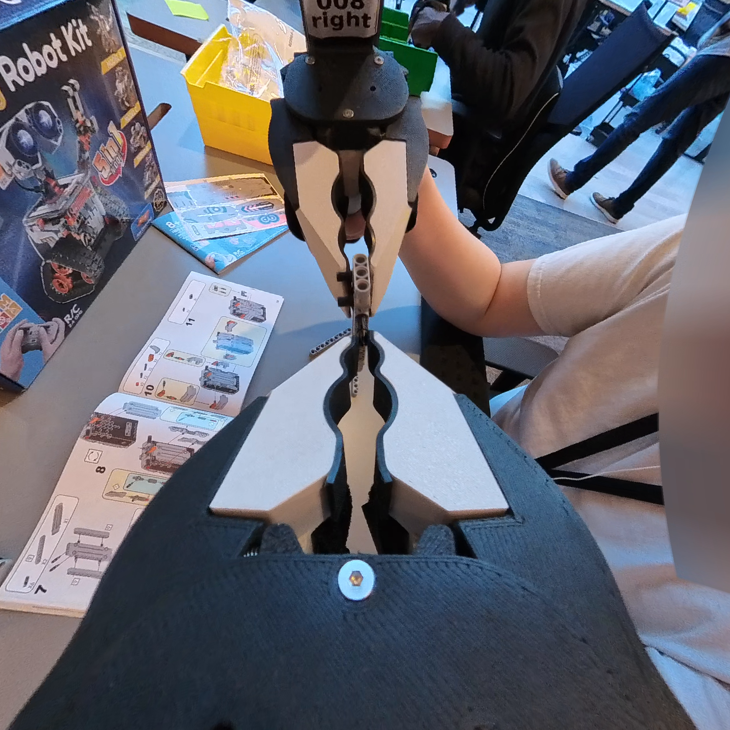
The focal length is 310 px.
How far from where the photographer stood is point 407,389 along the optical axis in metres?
0.098

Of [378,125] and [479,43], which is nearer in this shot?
[378,125]

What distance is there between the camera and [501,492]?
0.221ft

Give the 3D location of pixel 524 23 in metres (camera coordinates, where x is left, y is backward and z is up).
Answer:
(-0.410, -0.789, 0.871)

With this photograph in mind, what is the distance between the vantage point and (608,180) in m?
2.786

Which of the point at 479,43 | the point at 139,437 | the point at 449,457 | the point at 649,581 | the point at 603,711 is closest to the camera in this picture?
the point at 603,711

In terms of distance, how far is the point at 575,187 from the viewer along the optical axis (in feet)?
7.715

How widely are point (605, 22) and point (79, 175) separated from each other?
5139 millimetres

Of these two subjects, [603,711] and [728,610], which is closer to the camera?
[603,711]

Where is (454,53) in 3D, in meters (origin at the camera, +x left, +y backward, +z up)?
(-0.237, -0.816, 0.822)

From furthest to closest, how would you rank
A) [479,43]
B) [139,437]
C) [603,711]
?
[479,43] > [139,437] > [603,711]

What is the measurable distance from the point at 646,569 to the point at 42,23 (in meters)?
0.621

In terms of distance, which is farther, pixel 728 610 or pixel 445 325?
pixel 445 325

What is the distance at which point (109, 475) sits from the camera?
0.284 meters

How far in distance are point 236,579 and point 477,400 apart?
1.347 feet

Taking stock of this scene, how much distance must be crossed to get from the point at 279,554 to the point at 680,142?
324.5 centimetres

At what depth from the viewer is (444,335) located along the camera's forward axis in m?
0.459

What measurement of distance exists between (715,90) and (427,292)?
2699 mm

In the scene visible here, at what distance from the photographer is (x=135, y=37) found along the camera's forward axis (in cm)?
66.5

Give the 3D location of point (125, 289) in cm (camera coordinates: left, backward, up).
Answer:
(29.8, -38.6, 9.5)

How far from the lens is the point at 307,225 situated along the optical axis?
16.7 cm

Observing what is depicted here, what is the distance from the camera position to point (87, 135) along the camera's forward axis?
0.296 meters

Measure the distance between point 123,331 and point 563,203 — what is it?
115.21 inches
